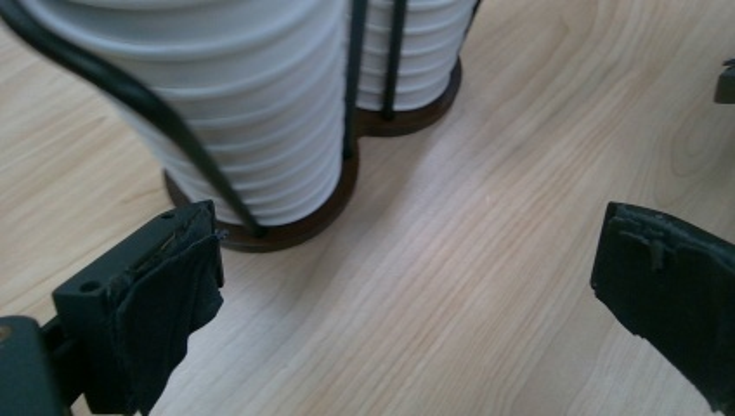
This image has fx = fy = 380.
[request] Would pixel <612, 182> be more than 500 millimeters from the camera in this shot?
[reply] no
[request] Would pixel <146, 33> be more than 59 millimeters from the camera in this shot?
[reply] yes
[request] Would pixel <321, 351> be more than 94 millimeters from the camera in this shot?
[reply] yes
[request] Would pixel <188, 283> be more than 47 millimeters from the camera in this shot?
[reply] yes
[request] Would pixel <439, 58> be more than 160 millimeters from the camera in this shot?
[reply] yes
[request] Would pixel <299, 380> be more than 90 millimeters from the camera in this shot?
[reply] yes
